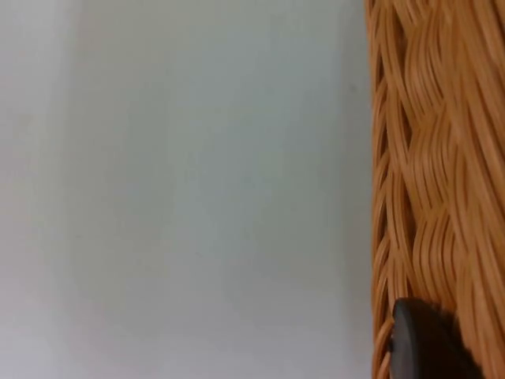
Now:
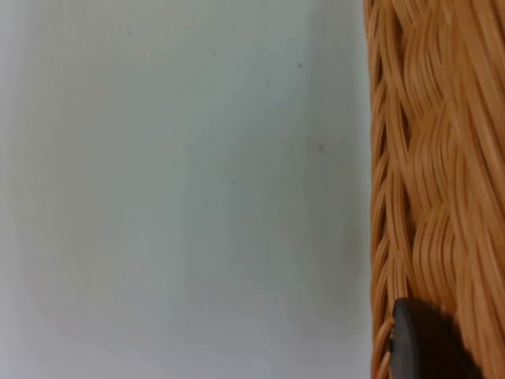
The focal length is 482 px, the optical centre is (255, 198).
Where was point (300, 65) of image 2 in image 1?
[344, 83]
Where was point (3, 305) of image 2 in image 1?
[88, 340]
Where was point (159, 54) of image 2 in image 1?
[209, 92]
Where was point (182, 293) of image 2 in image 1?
[247, 317]
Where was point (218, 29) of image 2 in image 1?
[261, 60]
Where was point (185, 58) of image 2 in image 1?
[232, 92]
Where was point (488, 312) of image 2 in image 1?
on the gripper
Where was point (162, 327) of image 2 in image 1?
[230, 350]
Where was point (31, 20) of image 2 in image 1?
[92, 76]
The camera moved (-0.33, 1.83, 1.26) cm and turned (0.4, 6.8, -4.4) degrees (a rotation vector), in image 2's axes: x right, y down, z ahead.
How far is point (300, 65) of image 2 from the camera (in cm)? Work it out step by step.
Match in image 1: (344, 83)
Lens distortion: small
With the camera's turn undone = (344, 83) rotated by (-0.4, -6.8, 4.4) degrees = (294, 93)
Shift in y = 93 − 65 = 28 px
Pixels from centre = 93 − 198 = -105 px
Depth = (focal length × move down − pixels from centre × move ahead) / shift = (482 × 1.83 − (-105) × 1.26) / 28 = (882.06 − (-132.3)) / 28 = 1014.36 / 28 = 36.2 cm
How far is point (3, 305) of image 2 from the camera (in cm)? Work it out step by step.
Match in image 1: (88, 340)
Lens distortion: small
With the camera's turn undone = (88, 340) rotated by (-0.4, -6.8, 4.4) degrees = (9, 335)
Shift in y = 335 − 305 = 30 px
Pixels from centre = 335 − 198 = 137 px
Depth = (focal length × move down − pixels from centre × move ahead) / shift = (482 × 1.83 − 137 × 1.26) / 30 = (882.06 − 172.62) / 30 = 709.44 / 30 = 23.6 cm
